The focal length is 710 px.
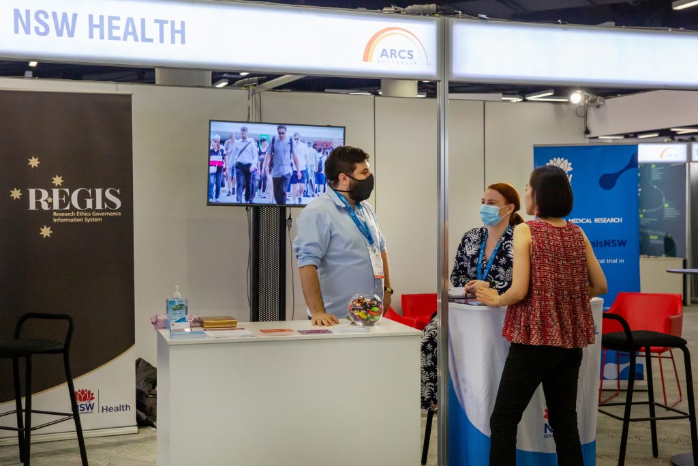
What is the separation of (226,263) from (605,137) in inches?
329

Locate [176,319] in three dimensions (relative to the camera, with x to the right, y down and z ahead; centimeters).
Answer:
(-72, 36, 300)

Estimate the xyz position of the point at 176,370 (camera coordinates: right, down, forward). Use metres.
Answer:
(-0.66, 0.52, 2.73)

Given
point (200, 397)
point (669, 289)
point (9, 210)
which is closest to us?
point (200, 397)

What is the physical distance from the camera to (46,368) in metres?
4.60

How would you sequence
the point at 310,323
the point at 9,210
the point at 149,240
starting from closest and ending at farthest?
the point at 310,323, the point at 9,210, the point at 149,240

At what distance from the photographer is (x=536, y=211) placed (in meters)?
2.89

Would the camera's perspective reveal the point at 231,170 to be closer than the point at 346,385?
No

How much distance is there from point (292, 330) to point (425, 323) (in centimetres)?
232

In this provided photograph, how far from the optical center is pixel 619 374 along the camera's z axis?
18.8 feet

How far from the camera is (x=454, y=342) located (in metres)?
3.22

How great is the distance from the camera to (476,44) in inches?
119

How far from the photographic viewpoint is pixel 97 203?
468 centimetres

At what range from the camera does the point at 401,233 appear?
247 inches

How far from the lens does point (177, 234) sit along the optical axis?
18.5 ft

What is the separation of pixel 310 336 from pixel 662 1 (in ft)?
27.7

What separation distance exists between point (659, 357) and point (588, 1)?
5.87 m

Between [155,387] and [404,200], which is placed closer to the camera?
[155,387]

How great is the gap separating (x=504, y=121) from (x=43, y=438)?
453 cm

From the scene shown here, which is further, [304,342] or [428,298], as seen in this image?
[428,298]

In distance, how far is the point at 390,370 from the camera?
9.79 feet

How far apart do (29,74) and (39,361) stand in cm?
897

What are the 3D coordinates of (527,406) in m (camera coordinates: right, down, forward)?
(0.79, 0.77, 3.16)
